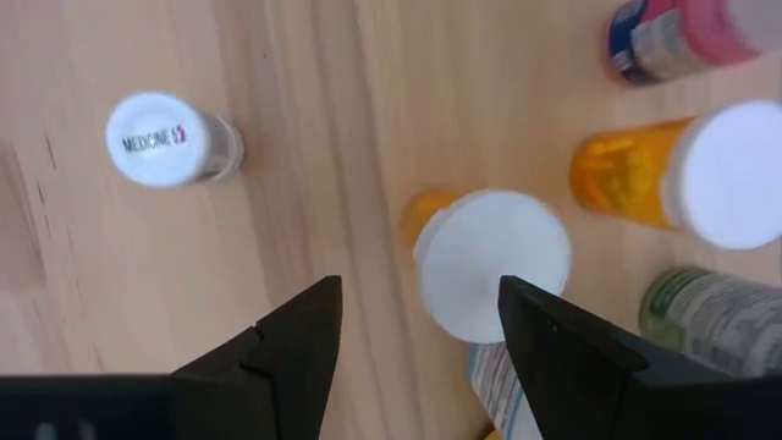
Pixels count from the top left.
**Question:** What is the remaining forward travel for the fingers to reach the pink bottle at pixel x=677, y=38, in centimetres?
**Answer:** 5.5 centimetres

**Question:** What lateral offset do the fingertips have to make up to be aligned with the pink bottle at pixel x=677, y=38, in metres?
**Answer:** right by 0.090 metres

